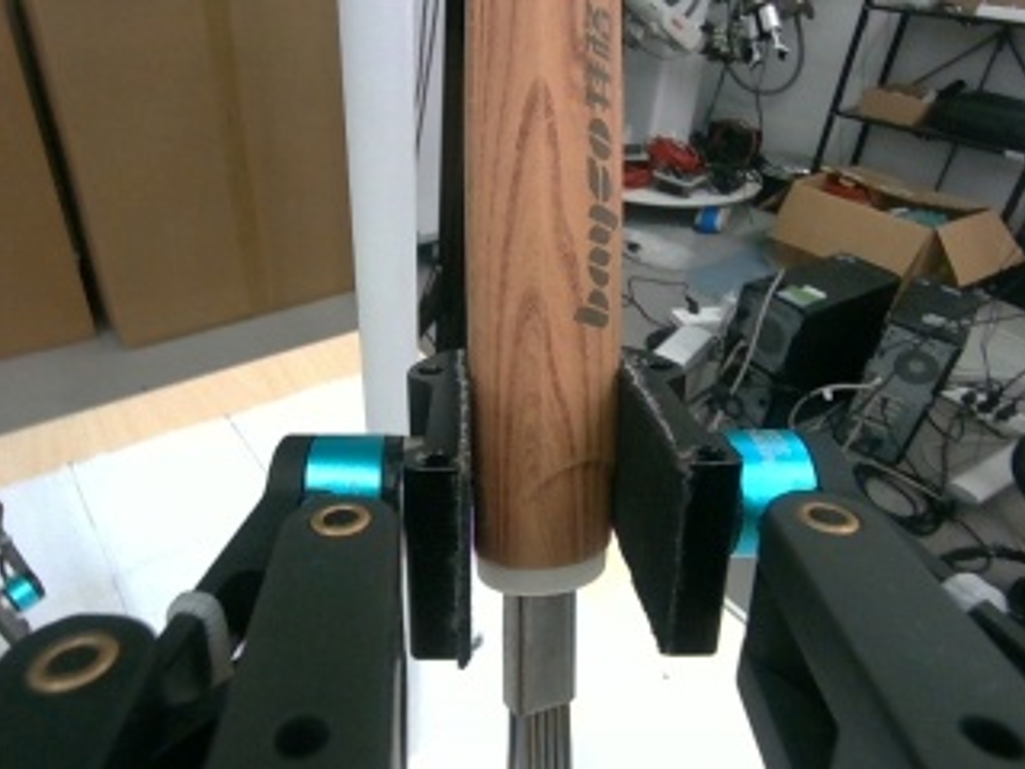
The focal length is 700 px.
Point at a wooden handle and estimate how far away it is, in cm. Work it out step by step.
Position in the image: (539, 136)
Edge pixels: (469, 296), (616, 296)
Size in the image = 616 − 469 = 147 px
Physical size ≈ 2.0 cm
Distance from the camera = focal length × physical size / size in the image = 700 × 2.0 / 147 = 9.5 cm
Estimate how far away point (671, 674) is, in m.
0.43
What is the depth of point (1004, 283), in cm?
250.0
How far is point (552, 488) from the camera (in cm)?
9.4
